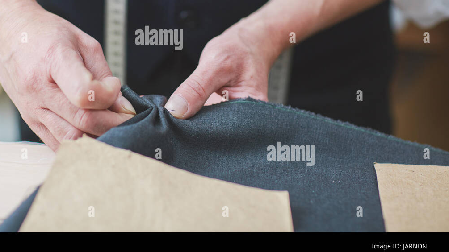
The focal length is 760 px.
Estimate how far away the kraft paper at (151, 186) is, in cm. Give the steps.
Endpoints: (36, 193), (288, 195)
Physical size ≈ 16.7 cm
Size in pixels = sqrt((288 - 36)^2 + (195 - 193)^2) = 252 px
Depth = focal length * physical size / size in pixels = 760 * 16.7 / 252 = 50.4 cm
